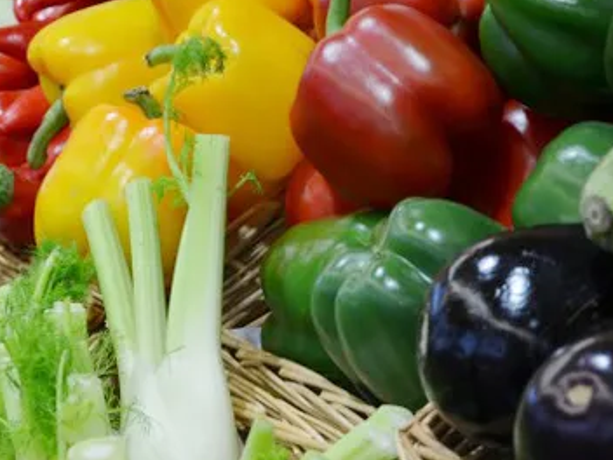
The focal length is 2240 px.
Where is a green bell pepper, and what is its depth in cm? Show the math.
Location: (364, 291)
Edges: (284, 356), (458, 204)
Size in pixels = sqrt((458 - 284)^2 + (356 - 204)^2) = 231 px
Physical size ≈ 10.3 cm
Depth = focal length * physical size / size in pixels = 2240 * 10.3 / 231 = 99.9 cm
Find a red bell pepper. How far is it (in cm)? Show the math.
Location: (392, 105)
Edges: (316, 46), (464, 162)
Size in pixels = sqrt((464 - 316)^2 + (162 - 46)^2) = 188 px
Physical size ≈ 8.8 cm
Depth = focal length * physical size / size in pixels = 2240 * 8.8 / 188 = 104.9 cm
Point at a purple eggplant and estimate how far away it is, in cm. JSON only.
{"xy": [535, 317], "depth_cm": 84.1}
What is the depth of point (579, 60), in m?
0.98
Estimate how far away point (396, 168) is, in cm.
103.8
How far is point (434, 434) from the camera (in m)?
0.90
